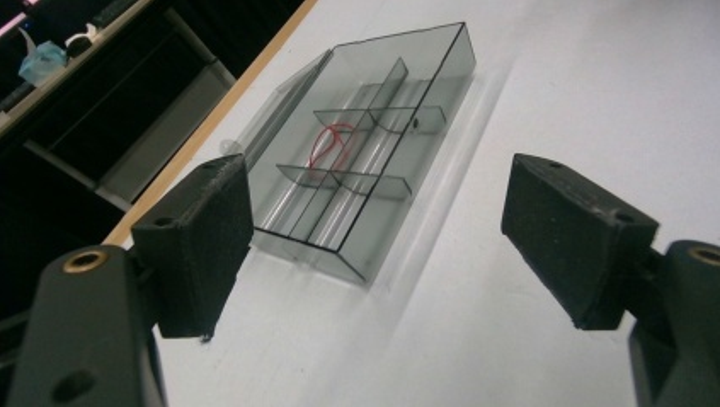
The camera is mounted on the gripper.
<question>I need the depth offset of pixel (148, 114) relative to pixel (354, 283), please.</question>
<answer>Approx. 145.8 centimetres</answer>
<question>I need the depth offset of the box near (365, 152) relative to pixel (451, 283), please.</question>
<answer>Approx. 9.3 centimetres</answer>
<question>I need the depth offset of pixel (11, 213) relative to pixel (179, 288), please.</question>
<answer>Approx. 126.1 centimetres</answer>
